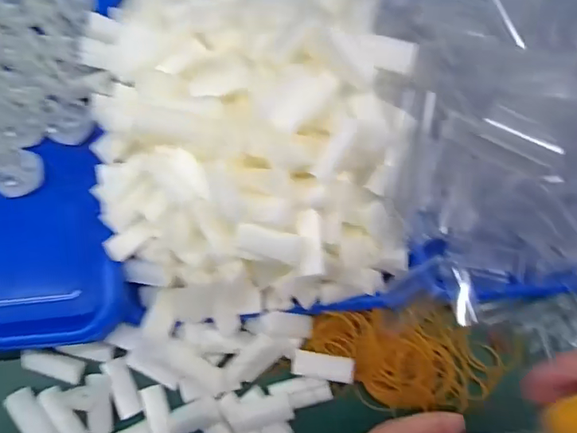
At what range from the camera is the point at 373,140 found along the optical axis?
34.6 centimetres

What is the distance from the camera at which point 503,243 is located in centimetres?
38.6

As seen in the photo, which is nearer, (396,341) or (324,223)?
(324,223)

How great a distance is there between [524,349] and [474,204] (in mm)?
134

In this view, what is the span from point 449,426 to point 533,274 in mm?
159

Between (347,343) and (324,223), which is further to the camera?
(347,343)

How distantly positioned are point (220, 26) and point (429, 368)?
31.1cm

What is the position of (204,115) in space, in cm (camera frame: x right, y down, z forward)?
(-5.8, -6.9, 34.9)

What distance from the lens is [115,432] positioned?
1.257ft

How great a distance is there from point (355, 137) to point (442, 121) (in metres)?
0.069

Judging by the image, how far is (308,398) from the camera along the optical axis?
388mm

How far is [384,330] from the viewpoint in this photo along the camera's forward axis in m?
0.401

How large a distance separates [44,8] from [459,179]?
1.149 ft

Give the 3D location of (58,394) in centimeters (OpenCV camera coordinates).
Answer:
(-18.2, 14.1, 39.3)

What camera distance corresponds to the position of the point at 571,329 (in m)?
0.415

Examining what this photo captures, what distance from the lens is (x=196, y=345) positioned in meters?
0.373

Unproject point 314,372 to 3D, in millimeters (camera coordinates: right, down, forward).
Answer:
(20, 119, 382)

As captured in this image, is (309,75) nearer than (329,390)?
Yes

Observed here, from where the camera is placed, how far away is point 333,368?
0.381m

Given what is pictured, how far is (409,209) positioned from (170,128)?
0.184 m

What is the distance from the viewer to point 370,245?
37.5 cm
